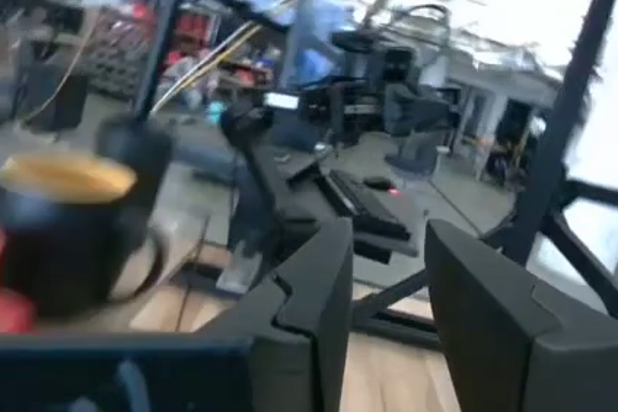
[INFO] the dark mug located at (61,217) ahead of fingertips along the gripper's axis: 19.6 centimetres
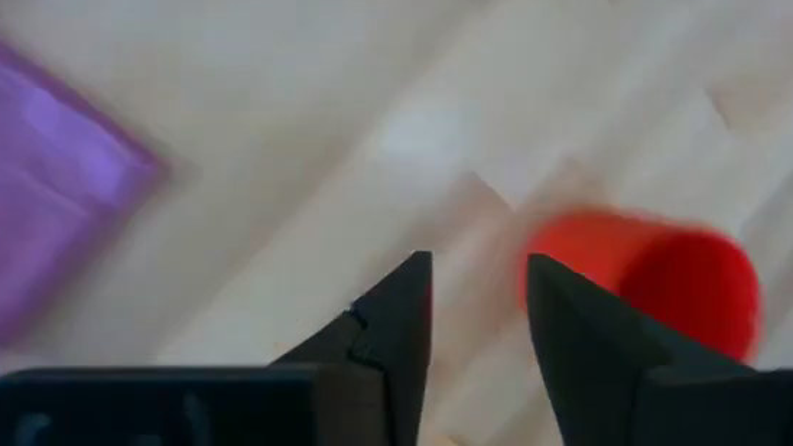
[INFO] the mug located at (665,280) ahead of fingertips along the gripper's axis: 12.8 centimetres
